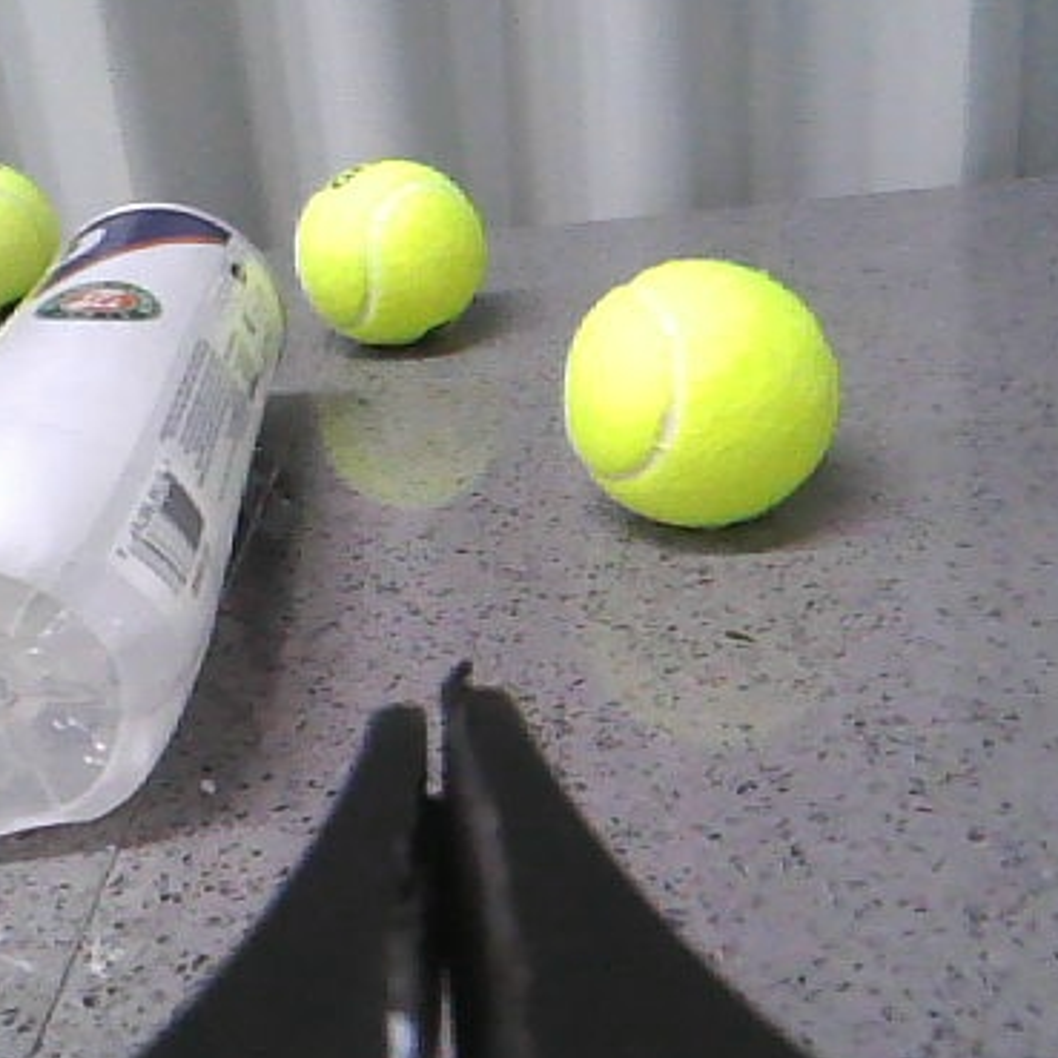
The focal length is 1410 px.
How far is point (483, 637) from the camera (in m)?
0.319
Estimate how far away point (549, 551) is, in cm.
35.2
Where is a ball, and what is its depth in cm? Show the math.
Pixel: (701, 391)
Edges: (563, 394), (841, 394)
Span in the image = 841 - 563 = 278 px
True span: about 6.7 cm
Distance = focal length * true span / span in the image = 1410 * 6.7 / 278 = 34.0 cm
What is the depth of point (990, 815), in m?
0.247
